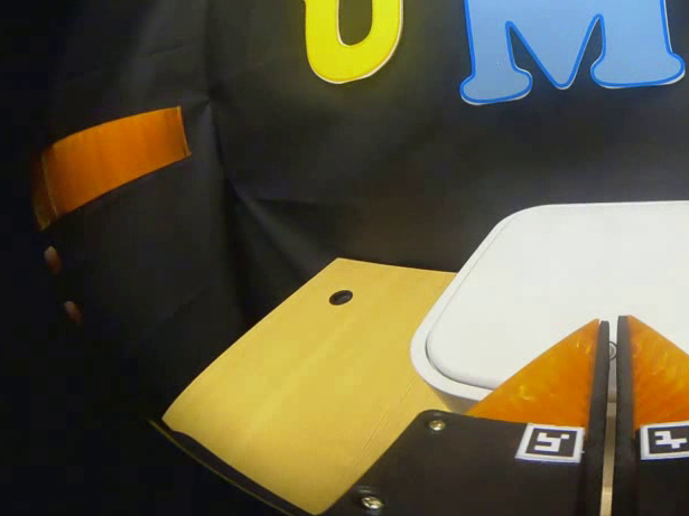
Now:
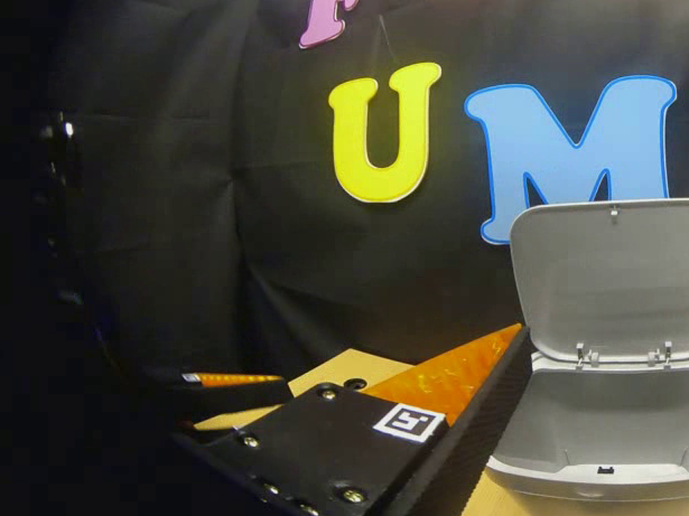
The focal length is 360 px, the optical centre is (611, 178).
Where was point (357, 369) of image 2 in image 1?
[345, 279]
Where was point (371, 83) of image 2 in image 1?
out of view
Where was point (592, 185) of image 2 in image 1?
[583, 32]
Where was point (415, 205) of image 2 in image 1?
[390, 77]
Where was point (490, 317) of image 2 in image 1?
[474, 191]
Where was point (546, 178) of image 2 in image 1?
[531, 26]
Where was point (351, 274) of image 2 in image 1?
[330, 171]
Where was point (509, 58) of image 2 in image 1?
out of view
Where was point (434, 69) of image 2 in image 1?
out of view
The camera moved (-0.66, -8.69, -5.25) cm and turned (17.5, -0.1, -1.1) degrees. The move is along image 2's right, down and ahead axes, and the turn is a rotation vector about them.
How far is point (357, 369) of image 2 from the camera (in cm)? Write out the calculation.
Match in image 1: (345, 279)
Lens distortion: too large to triangulate
Estimated depth ≈ 49.3 cm
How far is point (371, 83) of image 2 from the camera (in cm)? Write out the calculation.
Match in image 1: out of view, so can't triangulate
Estimated depth ≈ 55.1 cm
